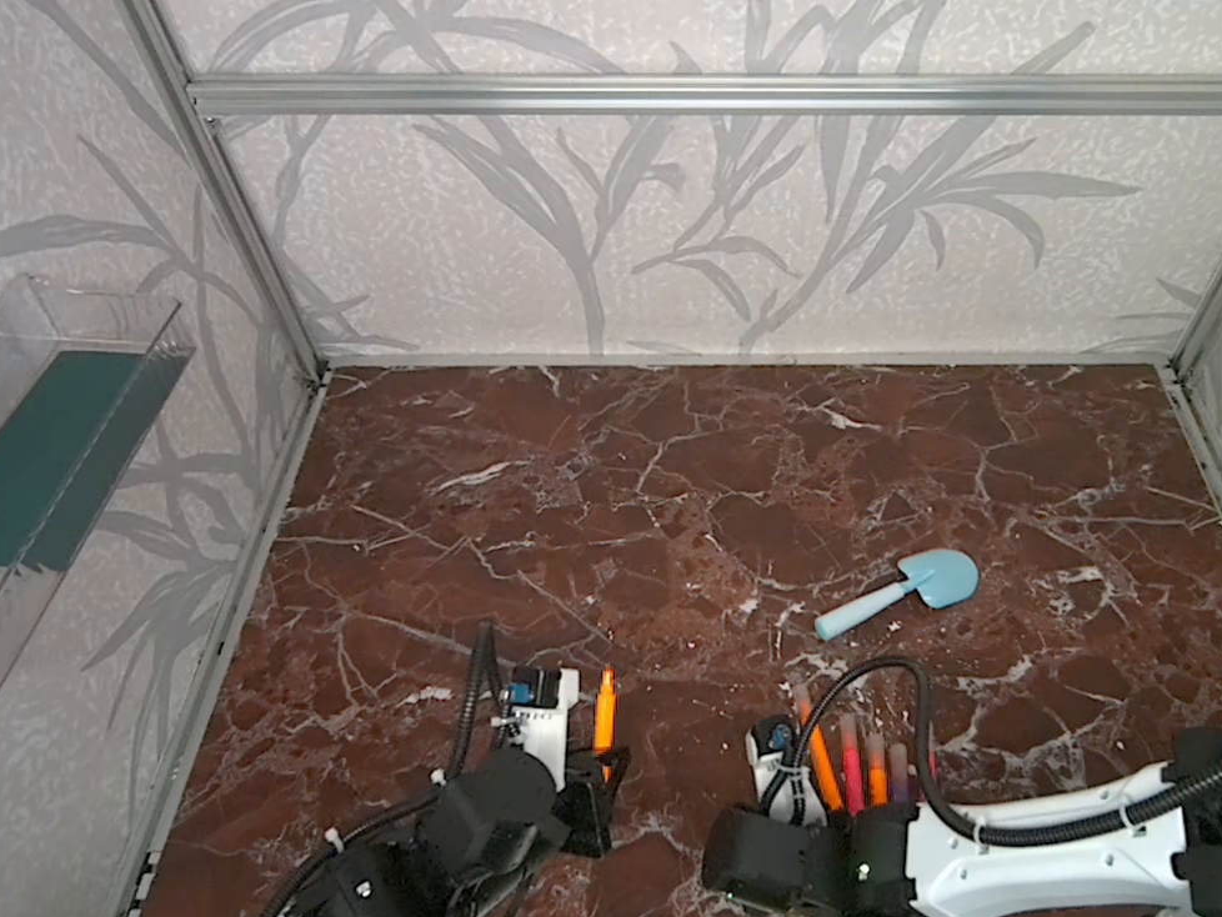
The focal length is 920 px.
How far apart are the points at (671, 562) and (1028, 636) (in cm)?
39.6
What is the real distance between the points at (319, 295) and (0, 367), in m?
0.476
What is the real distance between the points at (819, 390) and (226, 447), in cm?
73.2
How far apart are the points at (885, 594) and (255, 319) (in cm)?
83.7
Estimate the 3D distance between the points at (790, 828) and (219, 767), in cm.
58.9
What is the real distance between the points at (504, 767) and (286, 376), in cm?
81.4
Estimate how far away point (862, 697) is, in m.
0.938
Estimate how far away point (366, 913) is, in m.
0.574
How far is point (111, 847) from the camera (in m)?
0.874
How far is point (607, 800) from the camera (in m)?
0.753
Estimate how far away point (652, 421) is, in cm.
118.1
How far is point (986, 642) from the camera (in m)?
0.978
